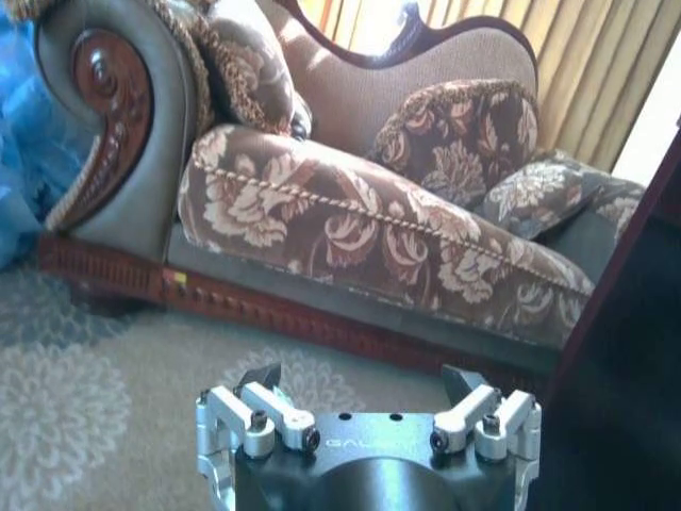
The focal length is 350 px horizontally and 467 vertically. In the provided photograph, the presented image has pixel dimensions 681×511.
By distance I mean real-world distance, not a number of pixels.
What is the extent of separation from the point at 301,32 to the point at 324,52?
0.119 metres

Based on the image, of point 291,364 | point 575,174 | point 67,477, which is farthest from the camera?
point 575,174

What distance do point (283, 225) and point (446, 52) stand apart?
134.7cm

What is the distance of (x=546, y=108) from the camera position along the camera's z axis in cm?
272.5

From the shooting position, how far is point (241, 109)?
0.863 metres

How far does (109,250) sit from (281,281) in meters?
0.421

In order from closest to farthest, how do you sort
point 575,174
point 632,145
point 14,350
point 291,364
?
1. point 14,350
2. point 291,364
3. point 575,174
4. point 632,145

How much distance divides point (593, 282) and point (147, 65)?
140.0 centimetres

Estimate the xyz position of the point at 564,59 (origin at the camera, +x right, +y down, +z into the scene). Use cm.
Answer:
(169.0, -115.1, 265.3)

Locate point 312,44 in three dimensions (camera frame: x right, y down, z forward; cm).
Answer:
(-15.1, -73.7, 158.8)

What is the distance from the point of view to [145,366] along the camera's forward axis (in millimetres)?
849

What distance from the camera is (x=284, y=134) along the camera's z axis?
0.976m

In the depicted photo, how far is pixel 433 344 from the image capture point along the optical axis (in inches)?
43.83

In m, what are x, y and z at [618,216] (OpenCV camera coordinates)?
(0.951, -0.108, 1.196)

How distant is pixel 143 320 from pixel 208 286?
0.214 meters

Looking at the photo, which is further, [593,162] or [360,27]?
[593,162]

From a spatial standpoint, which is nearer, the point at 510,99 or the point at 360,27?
the point at 510,99

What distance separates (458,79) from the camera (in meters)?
1.737

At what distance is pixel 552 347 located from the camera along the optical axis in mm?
1101

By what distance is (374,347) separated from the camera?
1.050m

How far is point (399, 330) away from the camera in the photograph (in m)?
1.075

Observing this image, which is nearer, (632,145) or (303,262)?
(303,262)

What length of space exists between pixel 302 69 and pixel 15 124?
3.282 ft
